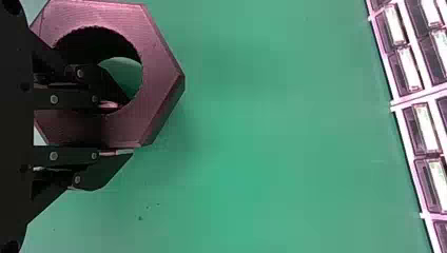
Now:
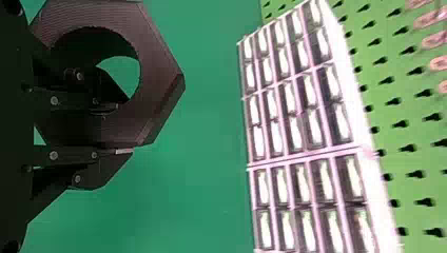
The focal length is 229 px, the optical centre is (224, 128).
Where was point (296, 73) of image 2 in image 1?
out of view
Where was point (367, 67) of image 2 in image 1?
out of view
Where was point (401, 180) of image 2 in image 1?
out of view
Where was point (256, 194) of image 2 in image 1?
[412, 139]
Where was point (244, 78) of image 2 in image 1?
out of view
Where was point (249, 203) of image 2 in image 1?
[403, 154]
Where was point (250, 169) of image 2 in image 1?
[396, 107]
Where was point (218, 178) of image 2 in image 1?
[356, 120]
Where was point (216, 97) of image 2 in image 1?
[336, 18]
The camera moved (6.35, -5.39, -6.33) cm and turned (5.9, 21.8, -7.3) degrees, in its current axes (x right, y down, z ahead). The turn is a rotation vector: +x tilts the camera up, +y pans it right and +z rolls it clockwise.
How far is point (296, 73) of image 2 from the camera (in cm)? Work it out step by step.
Match in image 1: out of view, so can't triangulate
Depth: about 46.3 cm
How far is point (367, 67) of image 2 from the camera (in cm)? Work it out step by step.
Match in image 1: out of view, so can't triangulate
Depth: about 51.3 cm
